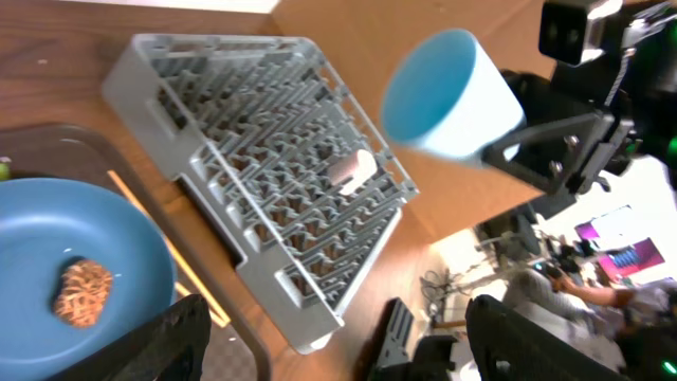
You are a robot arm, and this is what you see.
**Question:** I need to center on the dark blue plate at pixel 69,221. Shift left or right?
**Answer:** From what I can see, left.

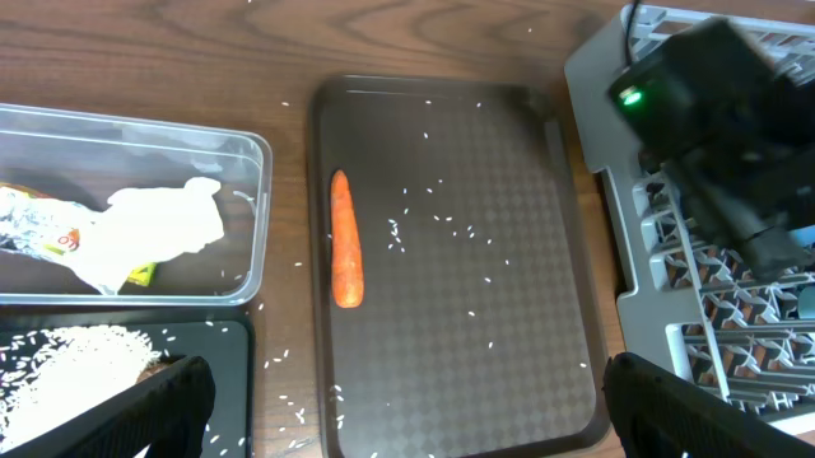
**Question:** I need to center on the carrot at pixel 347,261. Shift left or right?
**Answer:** From what I can see, left.

